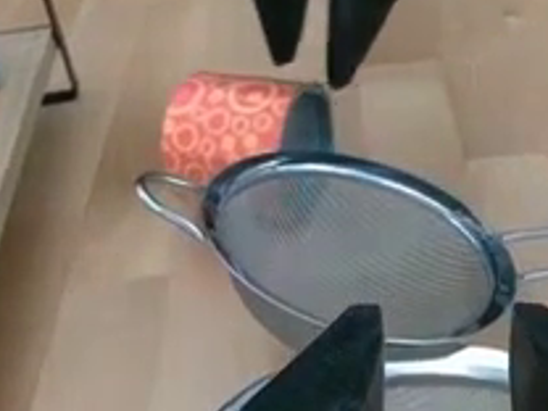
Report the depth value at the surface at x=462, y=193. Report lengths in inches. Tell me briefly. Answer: Close to 15.7 inches.
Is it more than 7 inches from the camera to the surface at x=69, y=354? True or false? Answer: True.
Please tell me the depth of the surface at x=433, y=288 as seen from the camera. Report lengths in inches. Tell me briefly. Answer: Looks like 11.0 inches.
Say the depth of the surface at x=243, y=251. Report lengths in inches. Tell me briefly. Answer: 11.6 inches.
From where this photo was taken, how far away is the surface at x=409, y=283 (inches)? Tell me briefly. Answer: It's roughly 11.1 inches from the lens.
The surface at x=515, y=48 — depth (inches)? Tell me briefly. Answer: I'd say 19.3 inches.
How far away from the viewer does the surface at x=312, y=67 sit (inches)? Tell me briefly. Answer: That's 19.9 inches.
